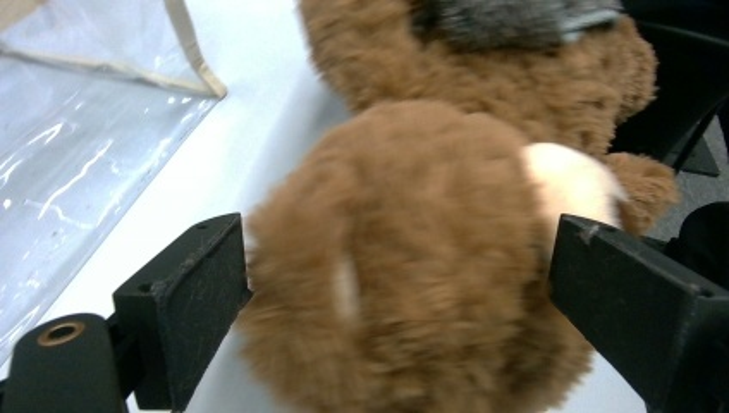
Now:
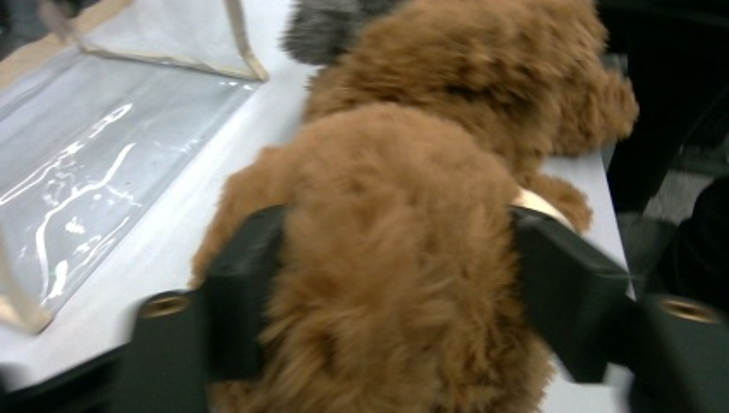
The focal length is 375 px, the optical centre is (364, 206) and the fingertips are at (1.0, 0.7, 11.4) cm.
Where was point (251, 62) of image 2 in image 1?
[206, 76]
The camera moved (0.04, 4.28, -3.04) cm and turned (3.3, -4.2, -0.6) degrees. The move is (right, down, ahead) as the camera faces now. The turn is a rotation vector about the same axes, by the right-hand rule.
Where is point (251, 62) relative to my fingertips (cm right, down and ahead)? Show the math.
In image 1: (206, 76)
Lens distortion: small
Corrected for the turn = (206, 76) rotated by (-3.3, 4.2, 0.6) degrees = (241, 101)
Parallax in y = 101 − 62 = 39 px
Pixels from centre = 101 − 206 = -105 px
Depth = (focal length × move down − pixels from centre × move ahead) / parallax = (375 × 4.28 − (-105) × (-3.04)) / 39 = (1605 − 319.2) / 39 = 1285.8 / 39 = 33.0 cm
Right of the camera ≈ -10.1 cm
Down from the camera ≈ -12.8 cm
From the fingertips = (right, down, depth) − fingertips = (-10.1, -12.8, 33.0) − (1.0, 0.7, 11.4) = (-11.1, -13.5, 21.6) cm
Between the fingers? no
